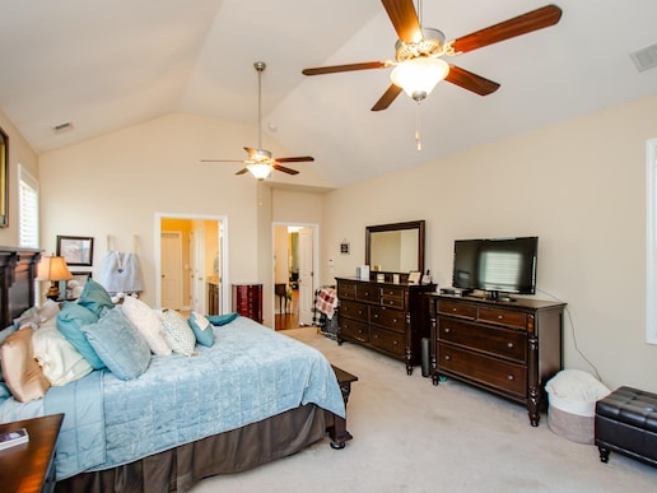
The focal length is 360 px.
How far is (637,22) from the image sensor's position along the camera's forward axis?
2.46 meters

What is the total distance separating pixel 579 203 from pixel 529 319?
3.89 feet

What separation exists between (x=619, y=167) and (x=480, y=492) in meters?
2.80

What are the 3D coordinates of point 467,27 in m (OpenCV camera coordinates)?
(1.15, -1.79, 2.98)

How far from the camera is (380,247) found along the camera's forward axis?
5.72 meters

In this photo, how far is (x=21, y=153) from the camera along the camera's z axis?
3.90 metres

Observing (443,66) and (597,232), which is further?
(597,232)

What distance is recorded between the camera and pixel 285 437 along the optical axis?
2.54 metres

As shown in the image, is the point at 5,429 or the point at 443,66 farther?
the point at 443,66

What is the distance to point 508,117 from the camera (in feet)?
12.0

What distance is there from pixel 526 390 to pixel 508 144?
2.51 meters

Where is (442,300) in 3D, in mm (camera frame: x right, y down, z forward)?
(1257, 592, 3935)

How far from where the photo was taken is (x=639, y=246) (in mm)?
2895

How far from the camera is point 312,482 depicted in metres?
2.30

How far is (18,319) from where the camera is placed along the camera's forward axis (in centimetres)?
254

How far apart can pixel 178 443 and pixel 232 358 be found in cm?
59

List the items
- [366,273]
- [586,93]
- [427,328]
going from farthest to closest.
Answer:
[366,273] → [427,328] → [586,93]

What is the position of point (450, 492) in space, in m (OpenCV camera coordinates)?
(0.76, 1.54, 2.21)

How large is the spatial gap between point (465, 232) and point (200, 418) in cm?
350

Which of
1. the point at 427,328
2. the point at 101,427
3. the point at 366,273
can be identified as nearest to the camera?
the point at 101,427

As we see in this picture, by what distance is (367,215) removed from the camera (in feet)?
19.9

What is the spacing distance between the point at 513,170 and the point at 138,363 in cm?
388
